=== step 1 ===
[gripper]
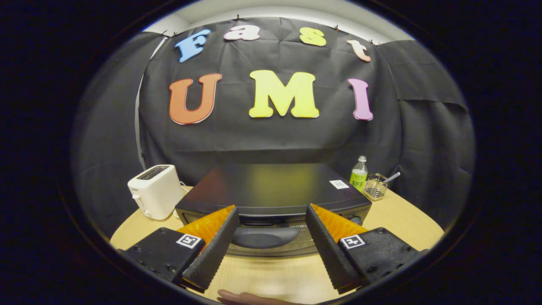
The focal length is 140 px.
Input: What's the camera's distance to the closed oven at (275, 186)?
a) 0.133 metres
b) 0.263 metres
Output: b
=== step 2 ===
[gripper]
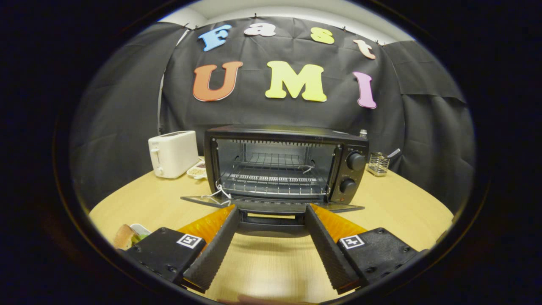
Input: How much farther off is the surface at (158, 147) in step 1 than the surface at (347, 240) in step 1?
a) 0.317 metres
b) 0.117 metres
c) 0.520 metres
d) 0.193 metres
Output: c
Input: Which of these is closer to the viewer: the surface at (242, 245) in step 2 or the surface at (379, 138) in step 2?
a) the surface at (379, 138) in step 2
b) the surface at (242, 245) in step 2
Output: b
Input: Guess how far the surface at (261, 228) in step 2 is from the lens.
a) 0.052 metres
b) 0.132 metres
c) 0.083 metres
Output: b
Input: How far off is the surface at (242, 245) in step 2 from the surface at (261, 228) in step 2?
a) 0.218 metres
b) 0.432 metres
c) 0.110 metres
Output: c
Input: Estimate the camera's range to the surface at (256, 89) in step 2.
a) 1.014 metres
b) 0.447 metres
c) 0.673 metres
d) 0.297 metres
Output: c
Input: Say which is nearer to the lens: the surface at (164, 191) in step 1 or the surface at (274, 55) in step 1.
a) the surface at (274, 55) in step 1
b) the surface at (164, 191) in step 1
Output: b
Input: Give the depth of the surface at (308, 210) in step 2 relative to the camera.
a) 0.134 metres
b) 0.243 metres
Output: a
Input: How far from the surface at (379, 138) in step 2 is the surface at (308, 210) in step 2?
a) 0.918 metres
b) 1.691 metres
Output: a
